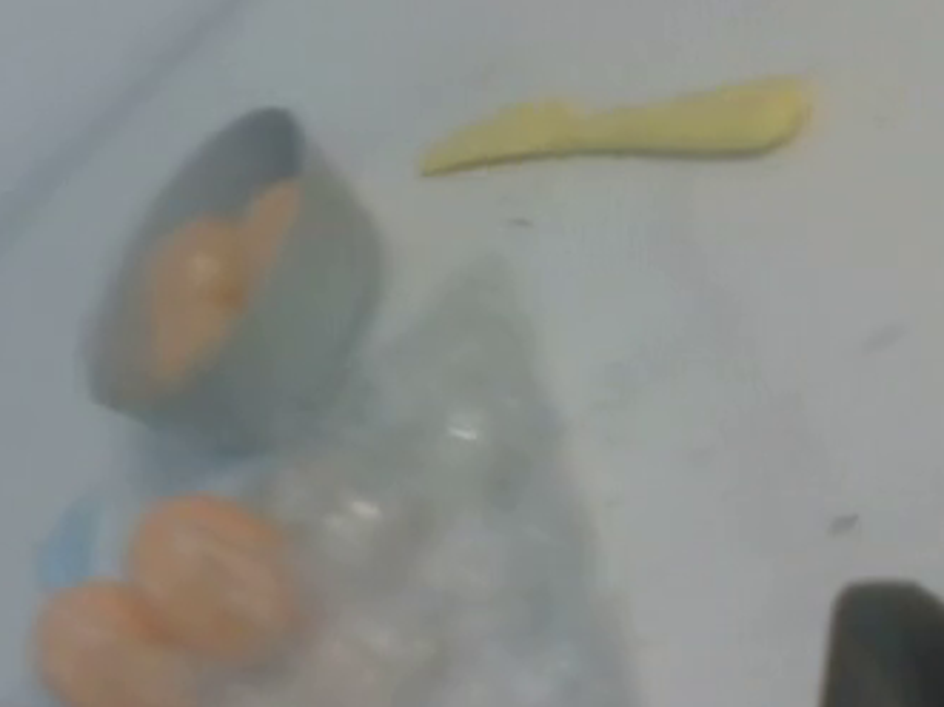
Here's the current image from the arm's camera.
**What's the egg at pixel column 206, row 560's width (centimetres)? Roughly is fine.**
Close to 4 centimetres.

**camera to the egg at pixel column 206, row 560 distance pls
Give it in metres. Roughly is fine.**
It's roughly 0.49 metres from the lens.

